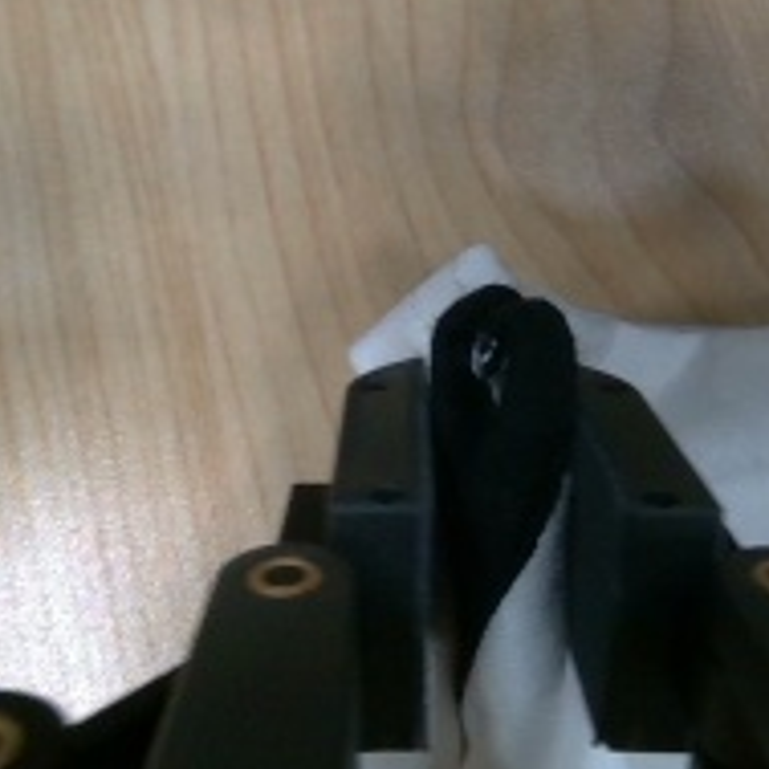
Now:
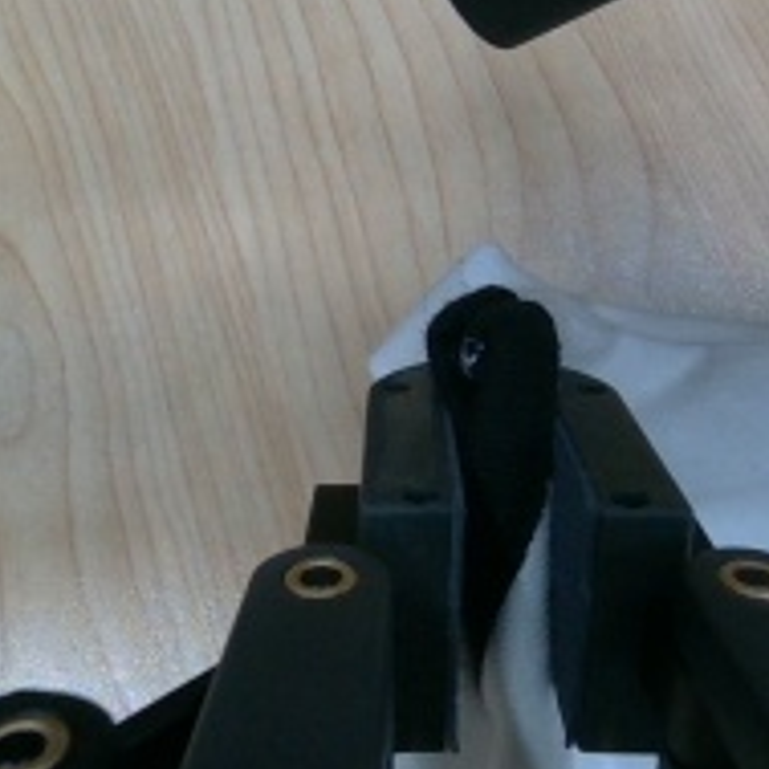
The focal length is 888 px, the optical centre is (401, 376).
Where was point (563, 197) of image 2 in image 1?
[562, 14]
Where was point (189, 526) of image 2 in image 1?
[57, 385]
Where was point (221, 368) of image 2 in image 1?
[115, 193]
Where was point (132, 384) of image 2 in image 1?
[0, 207]
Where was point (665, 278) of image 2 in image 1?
[681, 119]
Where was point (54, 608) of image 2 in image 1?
out of view
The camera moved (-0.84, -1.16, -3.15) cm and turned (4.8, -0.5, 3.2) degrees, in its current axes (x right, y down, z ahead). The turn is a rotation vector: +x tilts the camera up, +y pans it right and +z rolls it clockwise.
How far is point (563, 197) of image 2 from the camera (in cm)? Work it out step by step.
Same point in image 1: (562, 14)
Lens distortion: small
With the camera's turn undone = (562, 14) rotated by (-4.8, 0.5, -3.2) degrees = (547, 89)
Parallax in y = 89 - 197 = -108 px
Pixels from centre = 89 - 376 = -287 px
Depth = (focal length × move down - pixels from centre × move ahead) / parallax = (888 × (-1.16) - (-287) × (-3.15)) / (-108) = (-1030.08 - 904.05) / (-108) = -1934.13 / (-108) = 17.9 cm
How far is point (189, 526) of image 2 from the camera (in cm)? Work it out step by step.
Same point in image 1: (57, 385)
Lens distortion: small
With the camera's turn undone = (57, 385) rotated by (-4.8, 0.5, -3.2) degrees = (67, 479)
Parallax in x = 67 - 189 = -122 px
Pixels from centre = 67 - 401 = -334 px
Depth = (focal length × move right - pixels from centre × move ahead) / parallax = (888 × (-0.84) - (-334) × (-3.15)) / (-122) = (-745.92 - 1052.1) / (-122) = -1798.02 / (-122) = 14.7 cm
